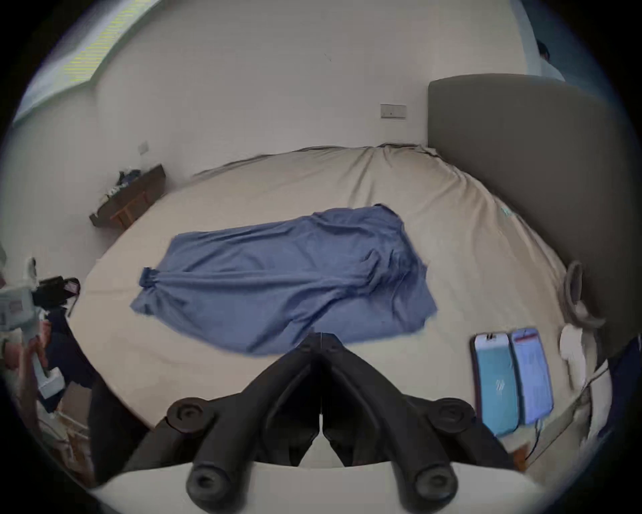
Q: The point at [268, 144] — depth?
A: 120.4 cm or so.
Q: Which is farther from the spot the photo was taken from, the point at [472, 294] or the point at [426, 150]?
A: The point at [426, 150] lies farther out.
Q: Of the two, the point at [272, 151] and the point at [255, 267], which one is farther back?
A: Probably the point at [272, 151].
Q: I'm trying to tell which is farther from the camera, the point at [270, 191] or the point at [393, 127].
A: The point at [393, 127] lies farther out.
Q: I'd like to know the distance between the point at [270, 191] and the point at [426, 150].
A: Around 100.9 cm.
